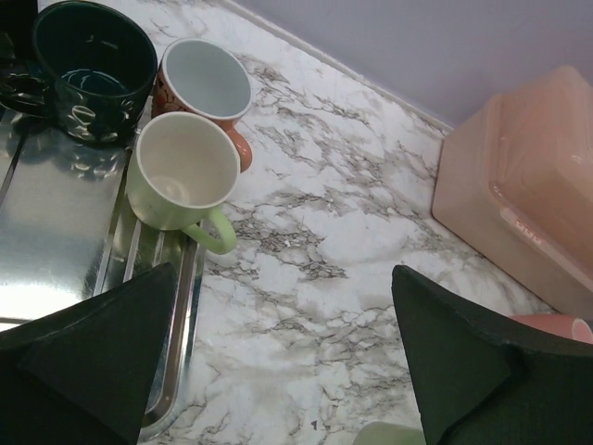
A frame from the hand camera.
> Which border of the image, right or left, is nearer to the dark green glazed mug?
(1) left
(2) right
1
> If a spotlight crossed the photo starting at the right edge, would it light the dark green glazed mug before or after lighting the centre?
(1) before
(2) after
2
